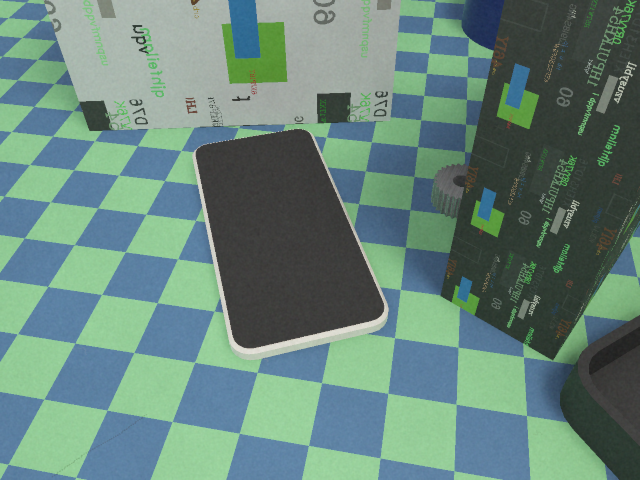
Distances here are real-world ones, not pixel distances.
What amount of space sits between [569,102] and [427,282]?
132 millimetres

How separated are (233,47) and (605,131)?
234 mm

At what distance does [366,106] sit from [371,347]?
179 millimetres

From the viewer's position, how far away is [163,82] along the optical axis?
37.6cm

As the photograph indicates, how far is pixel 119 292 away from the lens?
30.6 cm

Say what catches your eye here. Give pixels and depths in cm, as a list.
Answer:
- phone (283, 246): 31.6 cm

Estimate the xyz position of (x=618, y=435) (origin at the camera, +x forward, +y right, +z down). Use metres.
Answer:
(0.229, 0.113, 0.074)

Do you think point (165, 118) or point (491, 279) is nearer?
point (491, 279)

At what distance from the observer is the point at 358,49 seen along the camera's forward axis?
365 millimetres

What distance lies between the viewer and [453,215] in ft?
1.110

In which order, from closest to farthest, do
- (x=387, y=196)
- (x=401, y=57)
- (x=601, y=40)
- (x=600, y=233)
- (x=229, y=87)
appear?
(x=601, y=40) < (x=600, y=233) < (x=387, y=196) < (x=229, y=87) < (x=401, y=57)

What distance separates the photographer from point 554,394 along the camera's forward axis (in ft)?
0.866

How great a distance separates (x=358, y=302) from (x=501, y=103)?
0.388ft

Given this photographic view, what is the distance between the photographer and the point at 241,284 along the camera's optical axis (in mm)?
298

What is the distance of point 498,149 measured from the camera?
0.226 meters

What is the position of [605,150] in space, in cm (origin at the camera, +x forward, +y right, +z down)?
(19.9, 9.4, -3.0)

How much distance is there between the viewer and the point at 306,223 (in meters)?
0.327

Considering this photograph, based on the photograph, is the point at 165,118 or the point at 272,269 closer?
the point at 272,269
